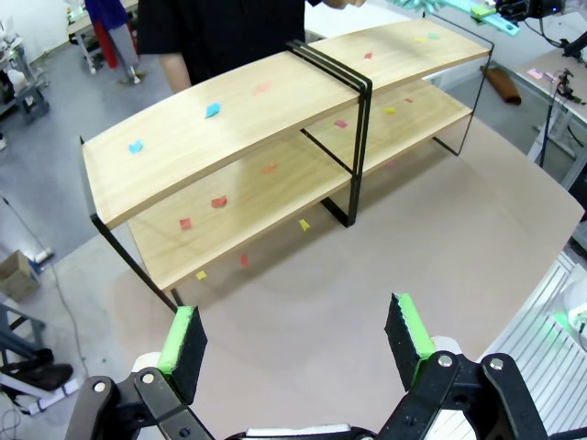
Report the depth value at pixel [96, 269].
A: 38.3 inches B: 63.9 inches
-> B: 63.9 inches
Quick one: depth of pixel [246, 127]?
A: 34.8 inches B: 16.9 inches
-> B: 16.9 inches
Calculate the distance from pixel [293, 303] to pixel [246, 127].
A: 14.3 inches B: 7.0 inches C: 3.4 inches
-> A: 14.3 inches
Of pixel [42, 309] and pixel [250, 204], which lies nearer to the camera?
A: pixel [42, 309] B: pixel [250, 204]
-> B: pixel [250, 204]
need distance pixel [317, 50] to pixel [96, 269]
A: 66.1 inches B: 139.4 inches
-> A: 66.1 inches
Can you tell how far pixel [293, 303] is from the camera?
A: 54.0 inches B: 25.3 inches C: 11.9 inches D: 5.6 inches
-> B: 25.3 inches
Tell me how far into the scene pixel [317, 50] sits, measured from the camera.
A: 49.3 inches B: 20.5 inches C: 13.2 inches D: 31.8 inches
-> B: 20.5 inches
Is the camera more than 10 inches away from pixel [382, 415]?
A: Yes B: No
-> A: Yes
